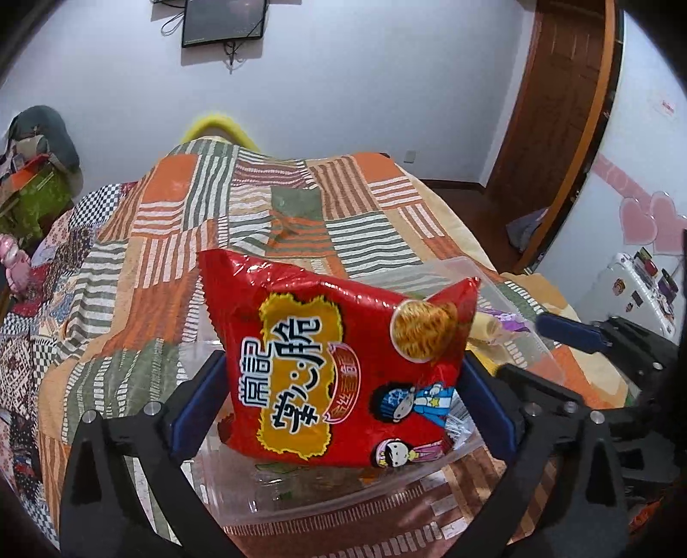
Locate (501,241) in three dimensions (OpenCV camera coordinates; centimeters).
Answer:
(109.2, -25.4, 159.1)

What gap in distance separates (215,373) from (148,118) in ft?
5.00

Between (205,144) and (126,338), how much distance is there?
579 mm

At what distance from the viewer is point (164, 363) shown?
211 millimetres

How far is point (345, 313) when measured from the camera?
0.298 feet

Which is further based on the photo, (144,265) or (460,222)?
(460,222)

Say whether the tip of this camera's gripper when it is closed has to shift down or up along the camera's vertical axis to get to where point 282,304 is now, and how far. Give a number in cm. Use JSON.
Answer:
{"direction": "up", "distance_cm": 2.5}

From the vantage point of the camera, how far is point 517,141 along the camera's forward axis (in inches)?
61.72

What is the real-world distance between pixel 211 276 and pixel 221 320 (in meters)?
0.02

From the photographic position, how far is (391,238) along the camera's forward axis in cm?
46.9

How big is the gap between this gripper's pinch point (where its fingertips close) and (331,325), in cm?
4.3

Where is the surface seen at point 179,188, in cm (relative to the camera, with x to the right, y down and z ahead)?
(-37.0, -20.1, 48.3)

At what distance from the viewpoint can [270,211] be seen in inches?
18.06

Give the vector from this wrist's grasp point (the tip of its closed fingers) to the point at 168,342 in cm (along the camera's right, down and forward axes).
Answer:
(-18.6, 3.4, 9.6)

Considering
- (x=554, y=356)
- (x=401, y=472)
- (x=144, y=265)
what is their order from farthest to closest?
(x=144, y=265) > (x=554, y=356) > (x=401, y=472)

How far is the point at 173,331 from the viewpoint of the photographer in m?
0.24

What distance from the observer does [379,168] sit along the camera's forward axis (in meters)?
0.62

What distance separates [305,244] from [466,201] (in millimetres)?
1906

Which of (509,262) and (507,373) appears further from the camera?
(509,262)

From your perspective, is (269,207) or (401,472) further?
(269,207)

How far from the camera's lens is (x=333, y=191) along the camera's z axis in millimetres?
574

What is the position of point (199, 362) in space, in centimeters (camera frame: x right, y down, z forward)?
(-14.6, 8.5, 22.8)

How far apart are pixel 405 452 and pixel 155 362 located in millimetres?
243

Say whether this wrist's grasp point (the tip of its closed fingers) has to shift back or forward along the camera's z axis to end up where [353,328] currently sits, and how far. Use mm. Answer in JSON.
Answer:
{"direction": "back", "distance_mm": 39}

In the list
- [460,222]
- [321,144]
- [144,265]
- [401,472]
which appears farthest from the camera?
[321,144]

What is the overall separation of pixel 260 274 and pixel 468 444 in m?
0.15

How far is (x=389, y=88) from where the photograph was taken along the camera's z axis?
1.27 meters
